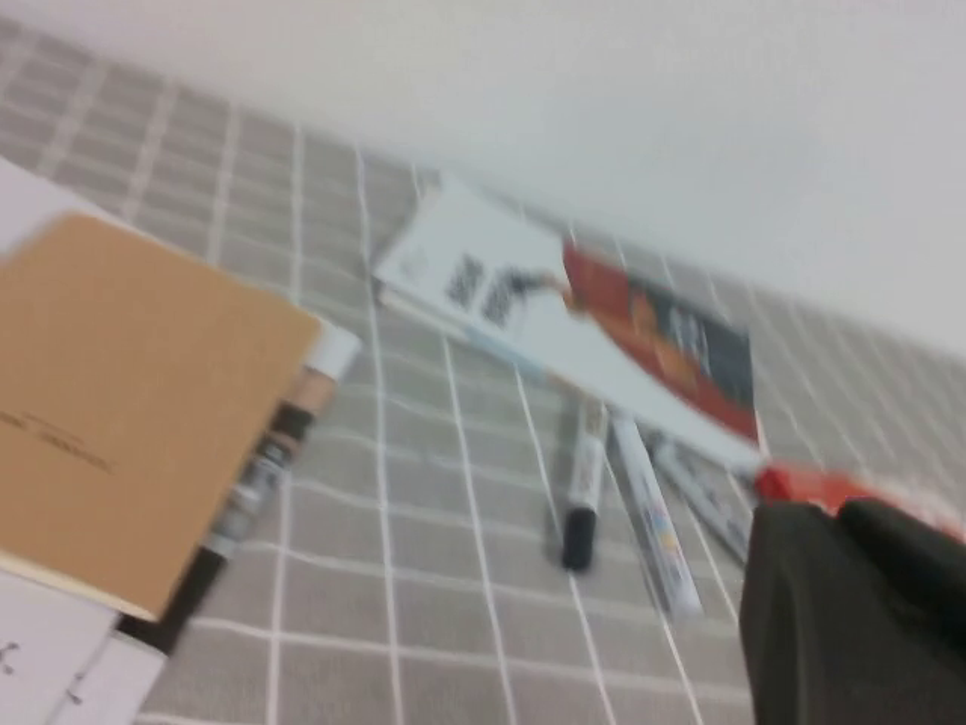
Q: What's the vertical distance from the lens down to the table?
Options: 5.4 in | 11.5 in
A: 11.5 in
